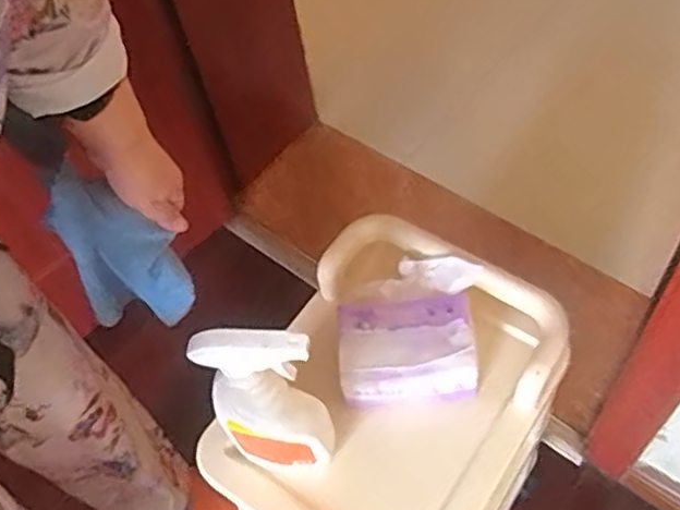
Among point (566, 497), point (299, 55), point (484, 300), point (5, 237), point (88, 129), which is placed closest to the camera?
point (88, 129)

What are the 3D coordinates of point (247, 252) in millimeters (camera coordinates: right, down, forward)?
(-176, -5, 1337)

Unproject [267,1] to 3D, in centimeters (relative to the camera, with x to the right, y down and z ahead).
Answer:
(-12.4, -43.3, 119.2)

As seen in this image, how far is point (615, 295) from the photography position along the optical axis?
118.7 centimetres

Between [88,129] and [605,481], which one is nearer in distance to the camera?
[88,129]

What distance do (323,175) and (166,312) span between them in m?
0.72

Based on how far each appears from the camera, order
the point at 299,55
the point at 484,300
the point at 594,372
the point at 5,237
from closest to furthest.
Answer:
the point at 5,237 < the point at 484,300 < the point at 594,372 < the point at 299,55

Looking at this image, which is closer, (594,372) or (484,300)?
(484,300)

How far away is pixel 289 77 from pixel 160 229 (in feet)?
2.64

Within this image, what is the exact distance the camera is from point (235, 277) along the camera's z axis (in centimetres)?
131.6

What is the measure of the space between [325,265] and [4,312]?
1.048 ft

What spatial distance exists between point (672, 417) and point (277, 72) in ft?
2.95

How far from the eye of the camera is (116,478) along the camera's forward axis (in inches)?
33.46

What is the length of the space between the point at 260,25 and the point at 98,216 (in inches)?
28.39

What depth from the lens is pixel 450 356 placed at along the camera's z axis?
2.194 feet

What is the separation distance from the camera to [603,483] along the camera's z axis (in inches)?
40.35

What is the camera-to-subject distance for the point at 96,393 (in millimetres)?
716

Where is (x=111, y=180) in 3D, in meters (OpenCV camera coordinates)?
(-0.190, -0.062, 0.586)

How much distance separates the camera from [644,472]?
3.203 ft

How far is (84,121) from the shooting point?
53.5cm

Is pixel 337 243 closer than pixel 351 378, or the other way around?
pixel 351 378

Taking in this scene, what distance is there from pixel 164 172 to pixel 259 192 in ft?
2.60

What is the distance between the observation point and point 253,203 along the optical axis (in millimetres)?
1387
